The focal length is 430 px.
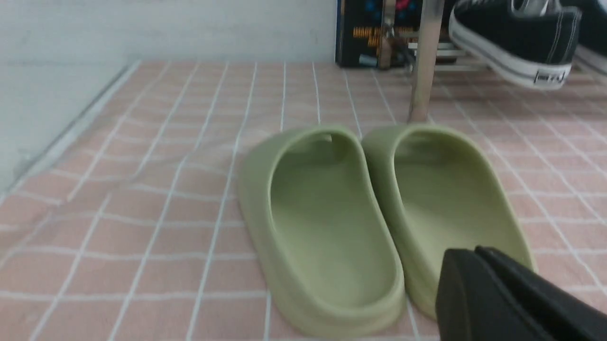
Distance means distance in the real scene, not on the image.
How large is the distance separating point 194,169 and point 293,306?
0.675 ft

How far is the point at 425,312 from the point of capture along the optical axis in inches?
11.20

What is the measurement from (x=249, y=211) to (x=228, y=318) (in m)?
0.092

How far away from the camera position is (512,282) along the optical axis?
0.098 metres

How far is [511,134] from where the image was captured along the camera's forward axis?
1.710 feet

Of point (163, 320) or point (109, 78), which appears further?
point (109, 78)

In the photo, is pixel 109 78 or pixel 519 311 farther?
pixel 109 78

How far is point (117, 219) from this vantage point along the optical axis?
365 mm

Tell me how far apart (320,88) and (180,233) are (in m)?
0.364

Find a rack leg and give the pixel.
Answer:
(425, 62)

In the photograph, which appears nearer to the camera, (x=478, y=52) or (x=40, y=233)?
(x=40, y=233)

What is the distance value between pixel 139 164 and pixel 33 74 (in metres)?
0.391

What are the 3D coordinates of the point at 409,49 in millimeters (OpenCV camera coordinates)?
(164, -199, 676)

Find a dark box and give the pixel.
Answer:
(370, 33)

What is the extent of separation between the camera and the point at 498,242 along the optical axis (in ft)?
1.043

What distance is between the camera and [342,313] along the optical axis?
0.855 feet

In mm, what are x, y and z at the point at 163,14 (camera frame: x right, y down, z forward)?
(-241, -275, 733)

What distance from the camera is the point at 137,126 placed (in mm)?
534

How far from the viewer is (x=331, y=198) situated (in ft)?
1.215
